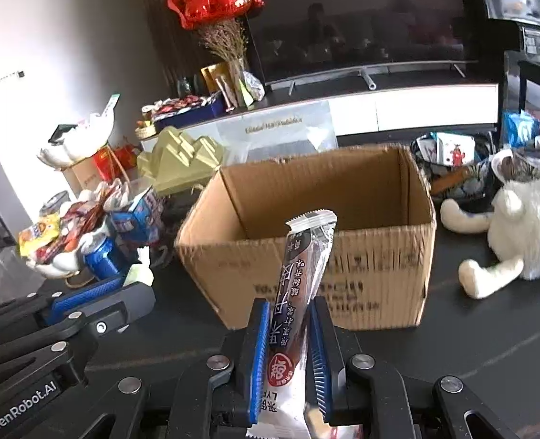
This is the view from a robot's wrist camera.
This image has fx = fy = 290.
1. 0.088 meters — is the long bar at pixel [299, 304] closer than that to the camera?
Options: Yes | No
No
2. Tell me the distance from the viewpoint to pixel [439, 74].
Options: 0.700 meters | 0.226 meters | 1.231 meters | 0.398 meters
1.231 meters
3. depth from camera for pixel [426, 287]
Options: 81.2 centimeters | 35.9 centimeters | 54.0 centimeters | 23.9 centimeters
23.9 centimeters
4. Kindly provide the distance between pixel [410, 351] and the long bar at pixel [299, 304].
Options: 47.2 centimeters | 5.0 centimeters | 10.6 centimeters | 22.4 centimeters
22.4 centimeters
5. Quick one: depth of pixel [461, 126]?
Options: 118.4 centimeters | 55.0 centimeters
118.4 centimeters
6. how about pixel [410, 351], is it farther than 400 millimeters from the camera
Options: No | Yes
No
